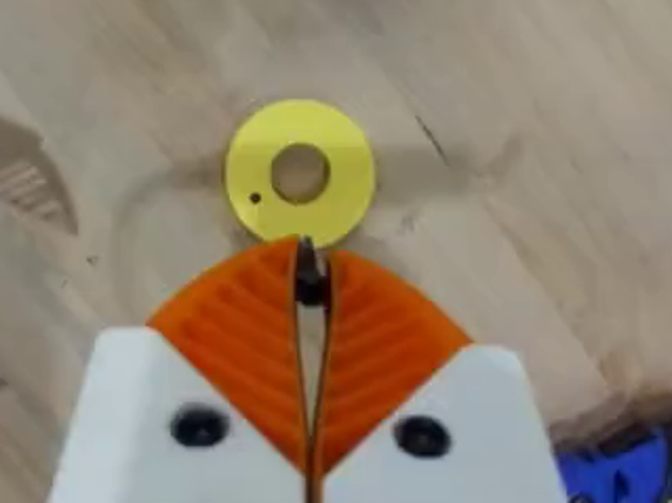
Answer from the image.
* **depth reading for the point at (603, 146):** 504 millimetres
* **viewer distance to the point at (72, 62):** 432 millimetres
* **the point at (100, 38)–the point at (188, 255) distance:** 137 millimetres
